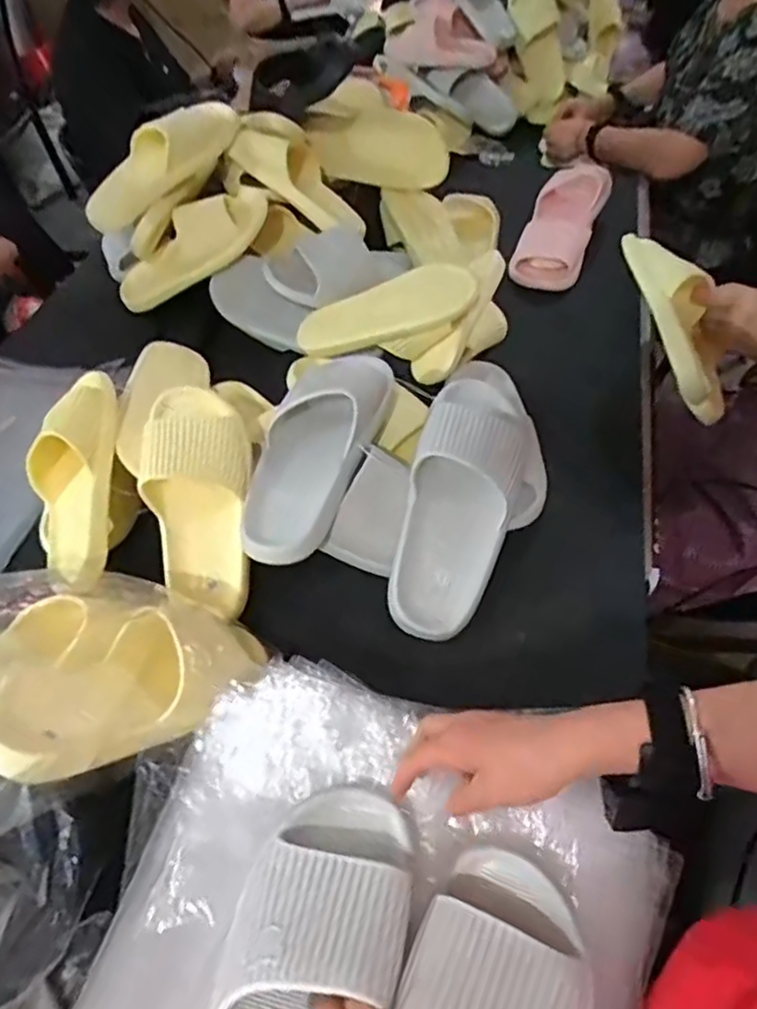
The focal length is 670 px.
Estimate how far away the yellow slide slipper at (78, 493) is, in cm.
70.3
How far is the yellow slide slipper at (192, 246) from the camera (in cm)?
99.8
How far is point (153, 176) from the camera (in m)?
0.951
